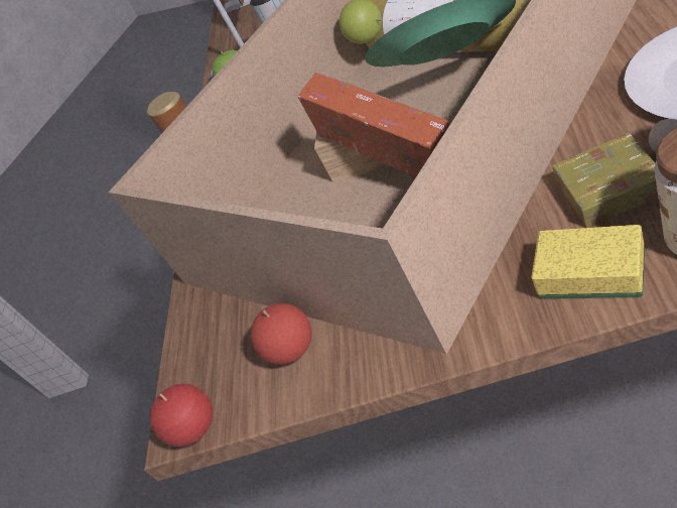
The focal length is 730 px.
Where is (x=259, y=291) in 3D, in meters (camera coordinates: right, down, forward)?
(-0.092, 0.044, 0.846)

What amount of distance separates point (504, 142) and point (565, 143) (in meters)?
0.145

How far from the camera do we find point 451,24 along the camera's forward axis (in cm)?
84.8

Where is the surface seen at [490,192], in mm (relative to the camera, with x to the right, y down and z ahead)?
(154, -63, 736)

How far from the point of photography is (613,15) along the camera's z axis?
3.038 feet

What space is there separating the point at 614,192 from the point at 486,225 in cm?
13.4

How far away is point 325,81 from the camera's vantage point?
0.876 meters

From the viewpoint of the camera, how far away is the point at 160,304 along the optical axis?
2.440 m

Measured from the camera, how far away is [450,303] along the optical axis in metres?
0.707

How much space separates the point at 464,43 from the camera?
3.083 ft

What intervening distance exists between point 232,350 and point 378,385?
0.202m

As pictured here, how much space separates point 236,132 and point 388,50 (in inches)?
9.15

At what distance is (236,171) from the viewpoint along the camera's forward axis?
3.239 ft

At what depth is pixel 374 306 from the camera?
718 millimetres

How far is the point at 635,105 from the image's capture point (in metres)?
0.847

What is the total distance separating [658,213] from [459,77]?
1.290ft

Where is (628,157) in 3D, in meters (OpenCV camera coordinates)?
(0.305, -0.101, 0.758)

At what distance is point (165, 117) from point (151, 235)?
0.226 meters
